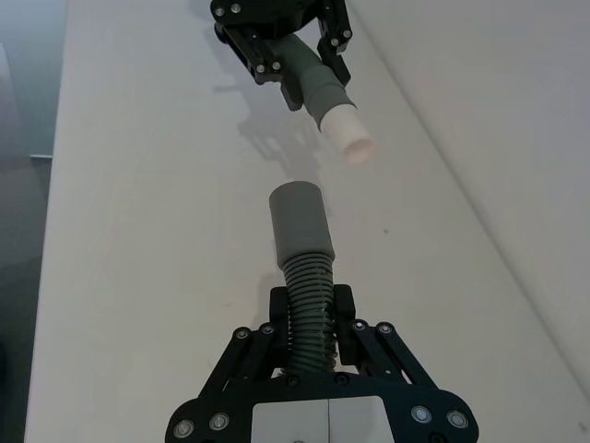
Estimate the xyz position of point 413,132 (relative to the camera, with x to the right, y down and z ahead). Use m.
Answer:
(0.153, -0.117, 0.476)

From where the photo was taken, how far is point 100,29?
0.399 m

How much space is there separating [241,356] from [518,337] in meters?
0.338

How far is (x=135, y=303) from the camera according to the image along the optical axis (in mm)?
266

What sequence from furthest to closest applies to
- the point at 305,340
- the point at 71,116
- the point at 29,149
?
the point at 29,149, the point at 71,116, the point at 305,340

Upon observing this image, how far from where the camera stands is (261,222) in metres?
0.341

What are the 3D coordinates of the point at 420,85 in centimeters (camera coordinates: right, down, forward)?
(17.8, -19.5, 51.7)

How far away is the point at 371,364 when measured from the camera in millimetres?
132

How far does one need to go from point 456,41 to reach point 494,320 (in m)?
0.341

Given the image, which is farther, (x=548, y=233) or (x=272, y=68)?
(x=548, y=233)

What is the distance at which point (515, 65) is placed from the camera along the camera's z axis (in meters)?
0.396

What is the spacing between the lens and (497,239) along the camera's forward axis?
0.427 meters

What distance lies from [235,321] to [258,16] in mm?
217

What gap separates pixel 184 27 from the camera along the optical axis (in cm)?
43.7

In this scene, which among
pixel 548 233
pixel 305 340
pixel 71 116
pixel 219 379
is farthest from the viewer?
pixel 548 233

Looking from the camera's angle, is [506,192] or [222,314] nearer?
[222,314]

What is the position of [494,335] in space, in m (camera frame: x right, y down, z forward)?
(0.194, 0.112, 0.354)

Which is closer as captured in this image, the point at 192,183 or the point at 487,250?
the point at 192,183

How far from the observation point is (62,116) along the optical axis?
13.07 inches

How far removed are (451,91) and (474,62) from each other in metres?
0.045

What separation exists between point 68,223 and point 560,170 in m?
0.465

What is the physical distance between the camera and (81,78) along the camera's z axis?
0.359 meters

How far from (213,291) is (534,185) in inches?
14.23
